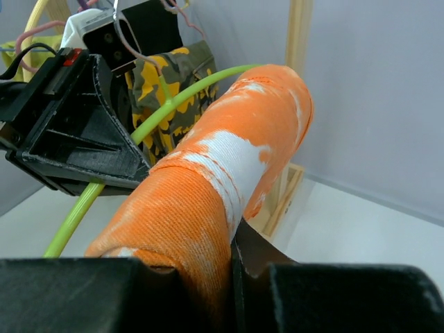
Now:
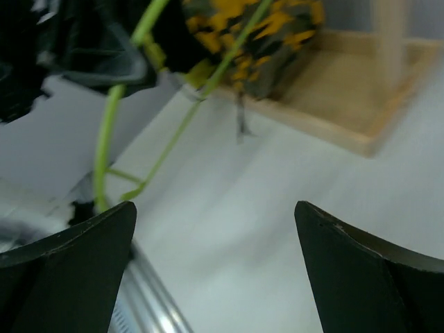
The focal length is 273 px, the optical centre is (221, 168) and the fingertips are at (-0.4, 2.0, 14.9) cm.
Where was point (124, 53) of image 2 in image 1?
[127, 155]
